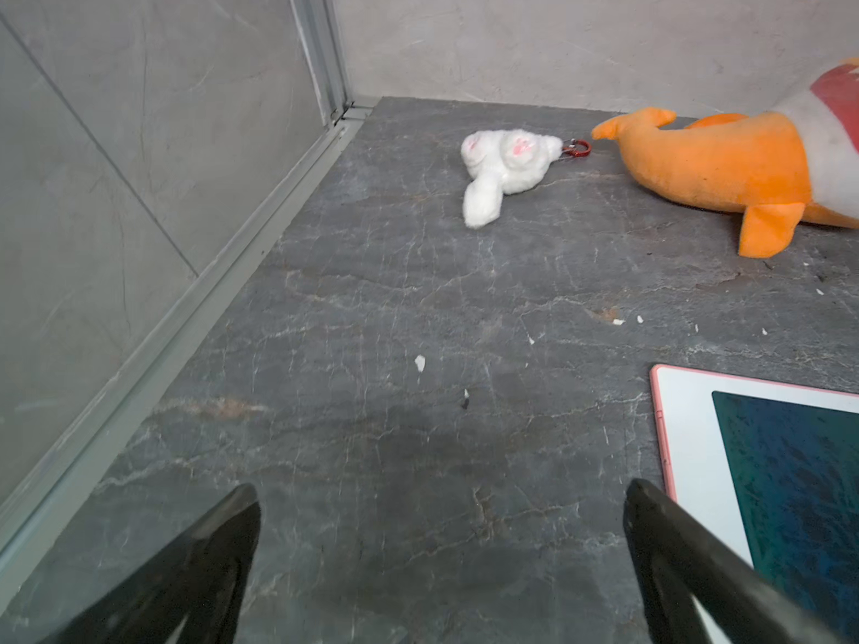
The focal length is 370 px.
Prompt: sideways offset the white plush vs gripper
Options: 5.2 centimetres right | 5.2 centimetres left
Response: 5.2 centimetres right

Prompt: please estimate depth for the white plush
Options: 16.8 centimetres | 9.7 centimetres | 50.4 centimetres | 29.1 centimetres
Response: 29.1 centimetres

